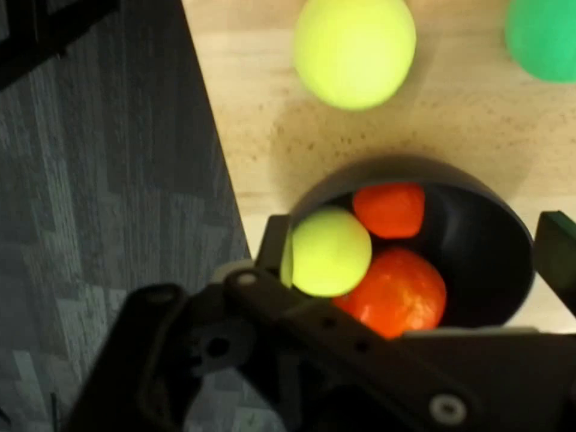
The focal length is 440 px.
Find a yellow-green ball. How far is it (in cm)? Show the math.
Location: (356, 33)
Edge pixels: (294, 54), (413, 54)
Size in pixels = 413 - 294 = 119 px
Real size ≈ 5.5 cm
Distance = focal length · real size / size in pixels = 440 · 5.5 / 119 = 20.3 cm
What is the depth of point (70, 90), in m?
1.140
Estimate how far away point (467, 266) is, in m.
0.333
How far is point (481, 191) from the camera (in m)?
0.231
